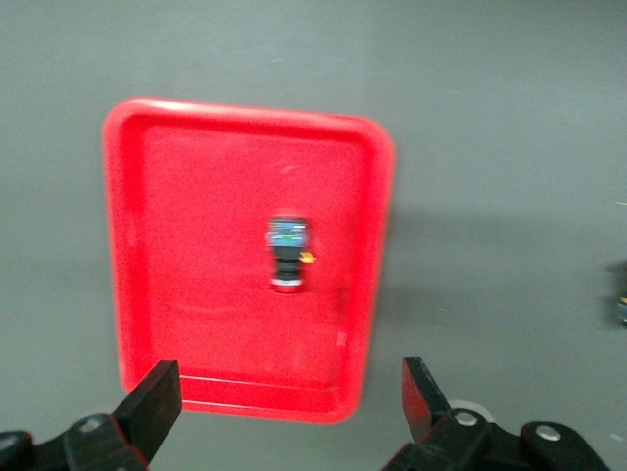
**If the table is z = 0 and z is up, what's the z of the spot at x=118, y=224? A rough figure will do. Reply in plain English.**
The spot at x=118, y=224 is 2cm above the table.

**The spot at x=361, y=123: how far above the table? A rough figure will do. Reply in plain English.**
Relative to the table, the height of the spot at x=361, y=123 is 2cm.

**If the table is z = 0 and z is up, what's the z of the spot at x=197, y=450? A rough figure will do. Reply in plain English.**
The spot at x=197, y=450 is 0cm above the table.

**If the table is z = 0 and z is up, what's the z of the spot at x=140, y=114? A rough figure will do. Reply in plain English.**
Measured up from the table, the spot at x=140, y=114 is at 2cm.

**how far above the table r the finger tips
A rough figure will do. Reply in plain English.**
The tool tip's height over the table is 24cm.

